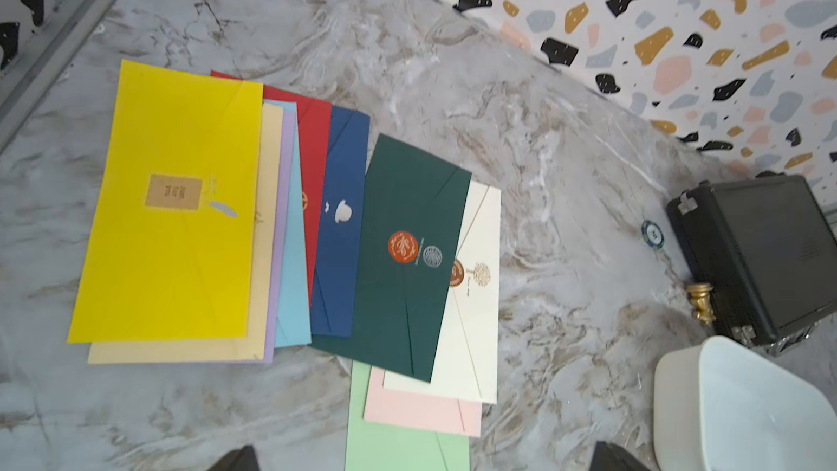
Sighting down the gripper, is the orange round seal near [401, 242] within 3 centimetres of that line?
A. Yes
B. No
B.
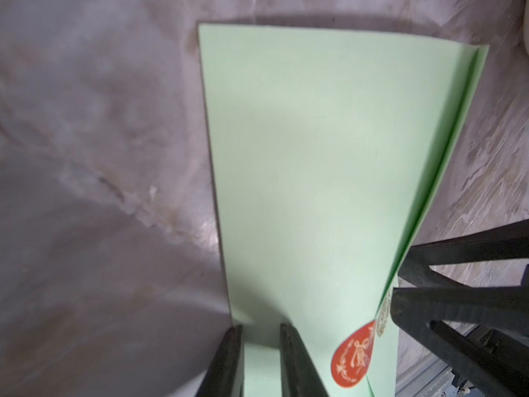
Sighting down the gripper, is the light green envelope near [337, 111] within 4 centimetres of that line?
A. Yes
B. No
B.
